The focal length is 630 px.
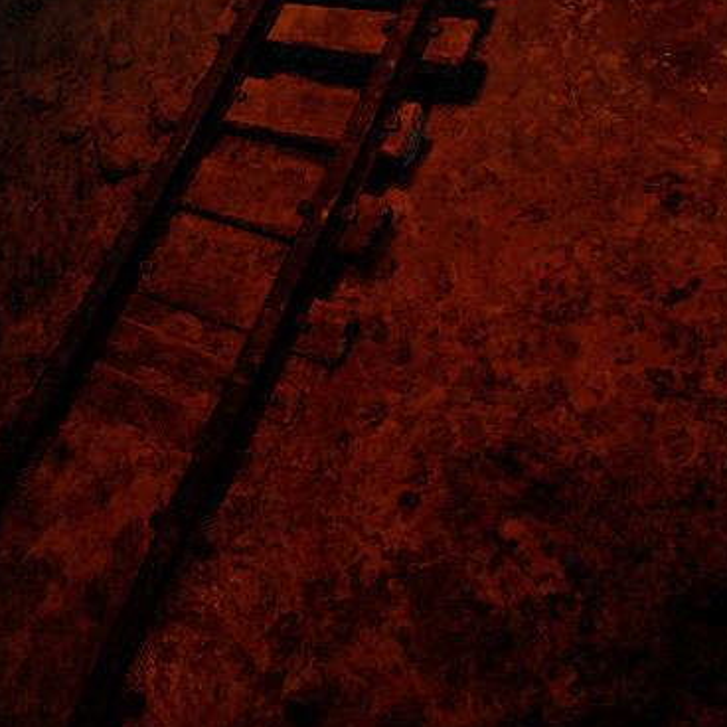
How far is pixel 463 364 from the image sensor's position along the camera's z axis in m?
2.10

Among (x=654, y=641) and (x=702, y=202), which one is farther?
(x=702, y=202)

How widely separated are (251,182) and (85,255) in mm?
784

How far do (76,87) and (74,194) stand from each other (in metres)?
0.85

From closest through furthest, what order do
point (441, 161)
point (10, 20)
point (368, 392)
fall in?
point (368, 392)
point (441, 161)
point (10, 20)

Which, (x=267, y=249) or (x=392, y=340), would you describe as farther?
(x=267, y=249)

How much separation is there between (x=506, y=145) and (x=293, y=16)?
3.56 ft

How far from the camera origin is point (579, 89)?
7.75 feet

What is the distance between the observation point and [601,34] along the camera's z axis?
2382mm

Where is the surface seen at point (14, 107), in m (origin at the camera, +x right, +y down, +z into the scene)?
(-1.95, -1.42, 3.17)

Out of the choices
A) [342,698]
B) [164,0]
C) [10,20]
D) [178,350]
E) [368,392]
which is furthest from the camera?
[10,20]

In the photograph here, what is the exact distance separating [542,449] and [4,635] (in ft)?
5.93

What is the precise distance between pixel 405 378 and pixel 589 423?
550 millimetres

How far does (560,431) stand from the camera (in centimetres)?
201

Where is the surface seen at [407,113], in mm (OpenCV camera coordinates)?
(162, -931, 2258)

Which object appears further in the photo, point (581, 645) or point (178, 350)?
point (178, 350)

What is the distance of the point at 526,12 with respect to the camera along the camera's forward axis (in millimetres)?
2523

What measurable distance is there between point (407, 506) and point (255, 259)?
3.36ft

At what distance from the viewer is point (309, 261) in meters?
2.10

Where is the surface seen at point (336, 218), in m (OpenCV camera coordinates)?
(-0.10, -0.52, 2.20)

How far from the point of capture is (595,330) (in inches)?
82.7

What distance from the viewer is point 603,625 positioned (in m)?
1.87

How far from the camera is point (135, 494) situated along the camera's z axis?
2.11 meters
